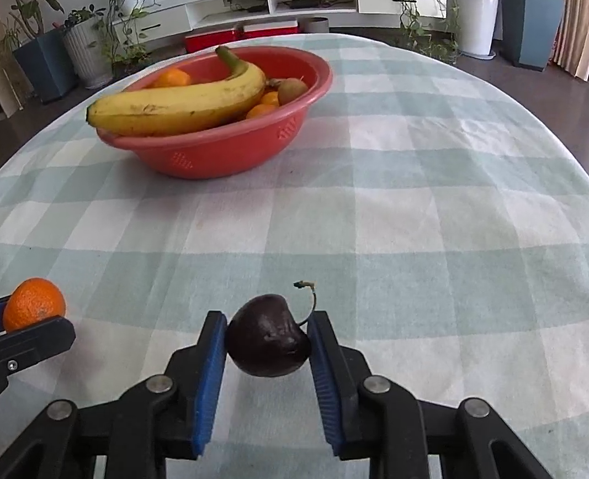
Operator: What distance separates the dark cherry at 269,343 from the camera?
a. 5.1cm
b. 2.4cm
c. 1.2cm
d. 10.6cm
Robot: d. 10.6cm
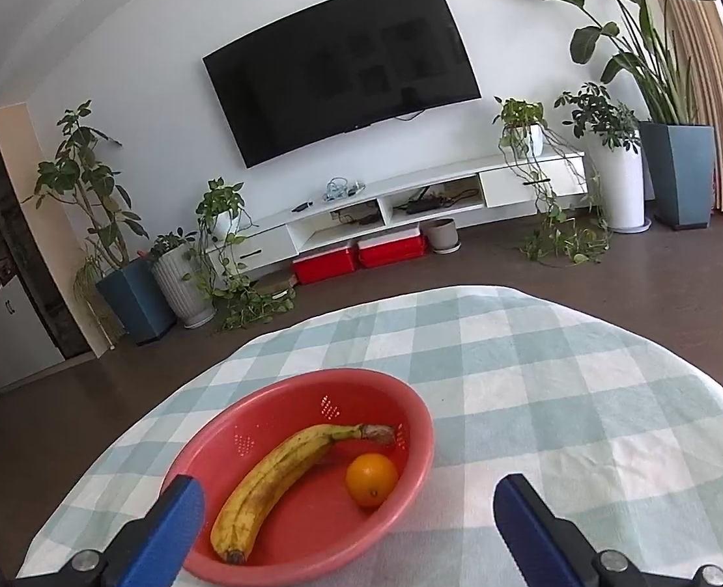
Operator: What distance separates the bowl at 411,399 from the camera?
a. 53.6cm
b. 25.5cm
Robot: b. 25.5cm
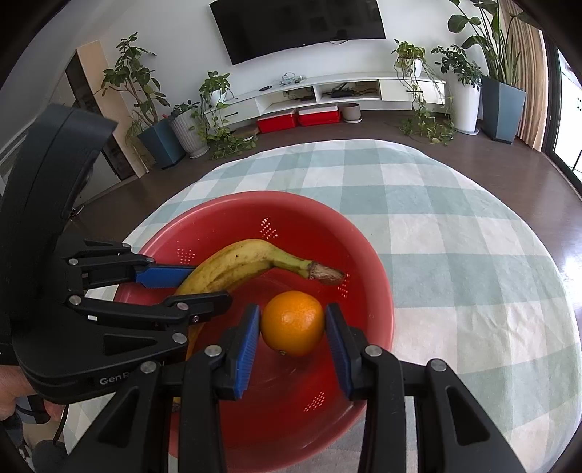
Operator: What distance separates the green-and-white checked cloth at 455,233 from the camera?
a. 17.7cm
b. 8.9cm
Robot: a. 17.7cm
